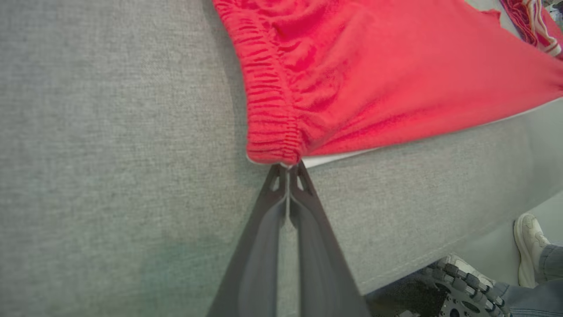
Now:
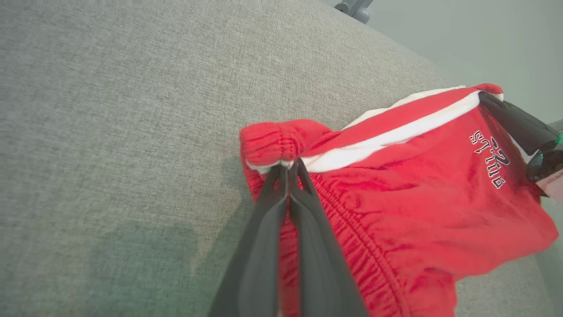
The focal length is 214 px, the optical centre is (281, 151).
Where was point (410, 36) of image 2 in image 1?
out of view
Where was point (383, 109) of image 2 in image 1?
out of view
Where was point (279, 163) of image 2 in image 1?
moved
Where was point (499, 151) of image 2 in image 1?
out of view
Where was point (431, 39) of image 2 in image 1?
out of view
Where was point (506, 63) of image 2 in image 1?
out of view
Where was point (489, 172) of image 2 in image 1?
out of view
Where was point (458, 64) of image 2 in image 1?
out of view
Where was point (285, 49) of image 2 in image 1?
out of view
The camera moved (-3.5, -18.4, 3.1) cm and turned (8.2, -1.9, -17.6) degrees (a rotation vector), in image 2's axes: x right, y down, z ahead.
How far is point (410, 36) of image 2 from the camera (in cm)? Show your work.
Same point in image 1: out of view, so can't triangulate
Depth: about 56.1 cm
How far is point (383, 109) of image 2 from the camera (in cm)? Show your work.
Same point in image 1: out of view, so can't triangulate
Depth: about 18.1 cm
